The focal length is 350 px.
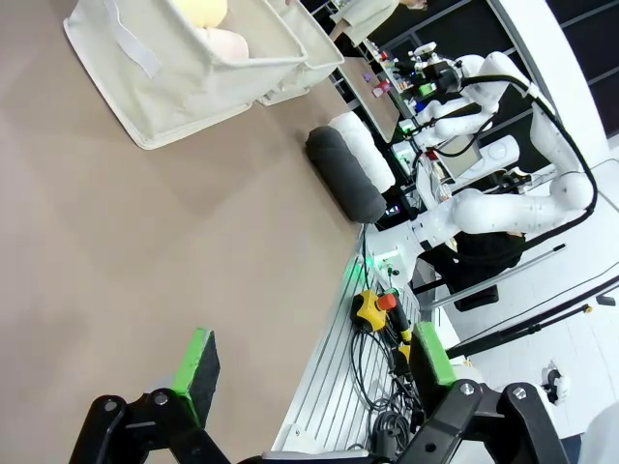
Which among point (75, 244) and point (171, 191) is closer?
point (75, 244)

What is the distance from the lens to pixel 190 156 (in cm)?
39.7

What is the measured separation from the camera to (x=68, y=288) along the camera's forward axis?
22.1cm

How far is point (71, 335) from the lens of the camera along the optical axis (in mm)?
208

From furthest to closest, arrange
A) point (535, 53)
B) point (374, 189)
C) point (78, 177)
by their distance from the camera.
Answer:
point (535, 53) > point (374, 189) > point (78, 177)

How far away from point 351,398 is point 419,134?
1704 millimetres

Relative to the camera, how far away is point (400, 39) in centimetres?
384.2

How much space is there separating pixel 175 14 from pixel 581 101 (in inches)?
185.73

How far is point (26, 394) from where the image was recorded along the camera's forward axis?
0.16m

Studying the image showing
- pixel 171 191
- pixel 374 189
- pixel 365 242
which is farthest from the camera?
pixel 365 242

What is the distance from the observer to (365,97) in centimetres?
203.7

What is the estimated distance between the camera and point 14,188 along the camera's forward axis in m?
0.21

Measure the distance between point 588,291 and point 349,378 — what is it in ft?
1.83

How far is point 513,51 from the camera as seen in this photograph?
3386 mm

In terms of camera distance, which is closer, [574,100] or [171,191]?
[171,191]

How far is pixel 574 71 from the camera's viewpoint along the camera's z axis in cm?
298.5

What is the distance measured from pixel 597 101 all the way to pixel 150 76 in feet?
15.85

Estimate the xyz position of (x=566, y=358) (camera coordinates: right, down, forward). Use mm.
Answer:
(1856, 871, 1939)

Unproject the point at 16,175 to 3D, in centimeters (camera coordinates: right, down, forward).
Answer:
(-23.7, -5.0, 21.0)

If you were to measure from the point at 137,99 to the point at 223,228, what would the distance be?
0.17 metres

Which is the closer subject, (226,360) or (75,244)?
(75,244)

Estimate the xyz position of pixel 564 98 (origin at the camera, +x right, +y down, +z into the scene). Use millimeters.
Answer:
(3118, -1702, 3227)

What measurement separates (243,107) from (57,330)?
437 mm
